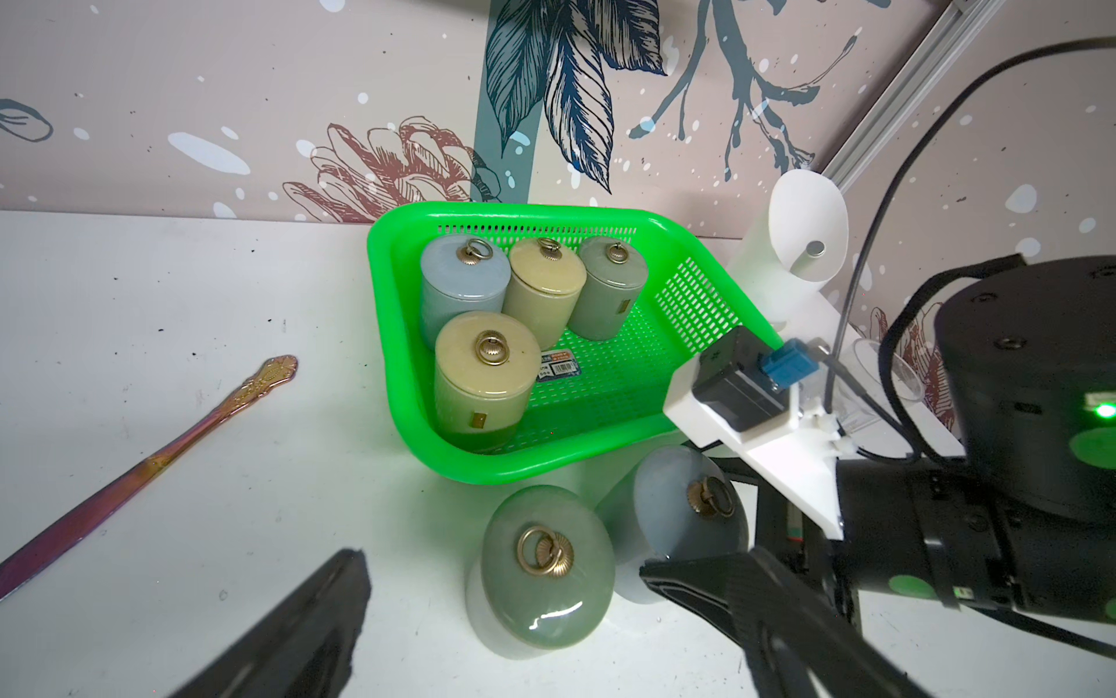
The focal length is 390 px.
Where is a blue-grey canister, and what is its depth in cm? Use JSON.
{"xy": [467, 270], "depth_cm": 33.7}
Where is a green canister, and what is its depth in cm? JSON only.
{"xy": [614, 263], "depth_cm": 40.6}
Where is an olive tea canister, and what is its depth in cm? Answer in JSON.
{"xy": [486, 350], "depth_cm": 28.2}
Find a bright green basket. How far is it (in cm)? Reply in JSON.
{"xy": [598, 410], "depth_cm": 40.1}
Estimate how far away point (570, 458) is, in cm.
25.2
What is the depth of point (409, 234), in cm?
36.5
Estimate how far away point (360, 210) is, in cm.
50.9
